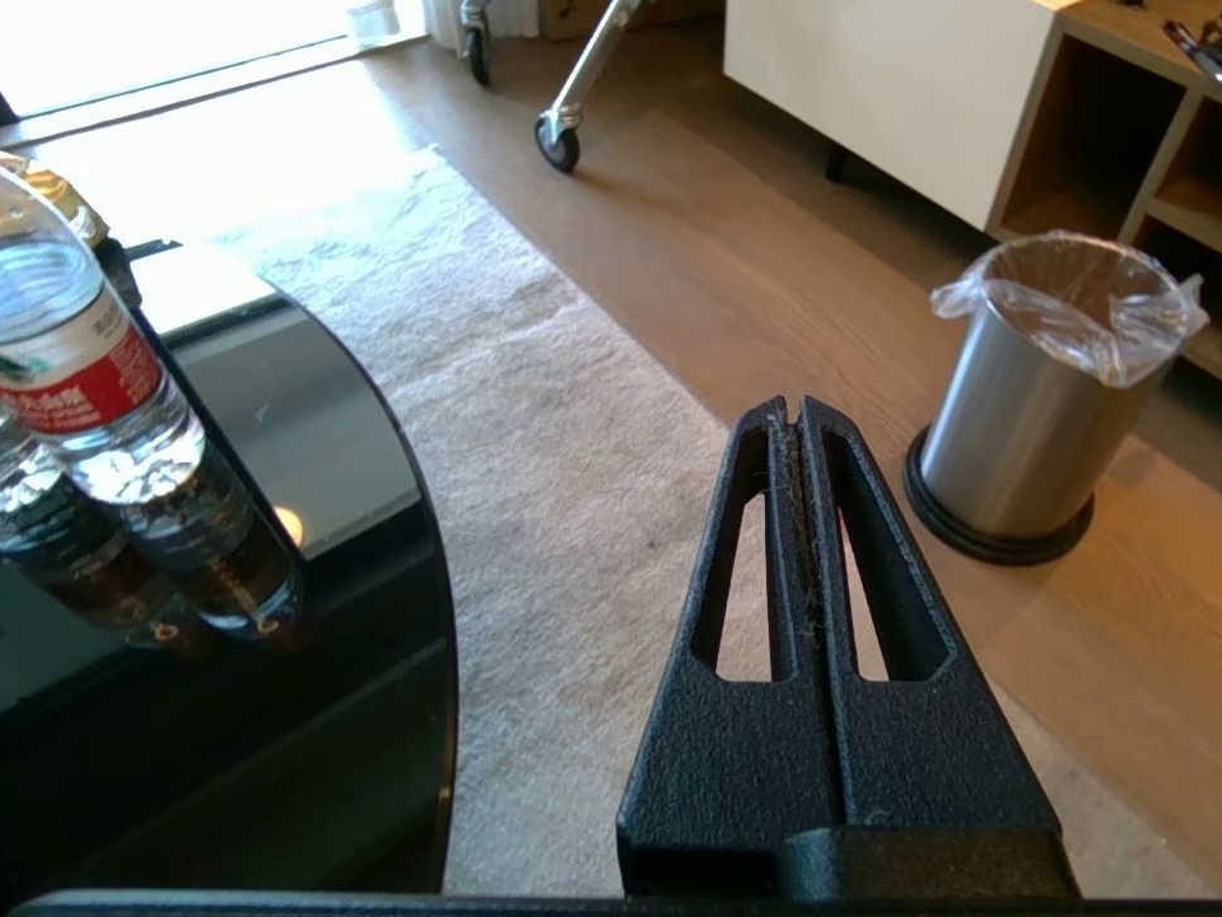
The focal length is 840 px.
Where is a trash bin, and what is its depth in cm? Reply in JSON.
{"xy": [1032, 419], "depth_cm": 81.6}
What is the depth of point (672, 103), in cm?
165.0
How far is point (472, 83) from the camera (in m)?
1.68
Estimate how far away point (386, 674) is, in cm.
37.2
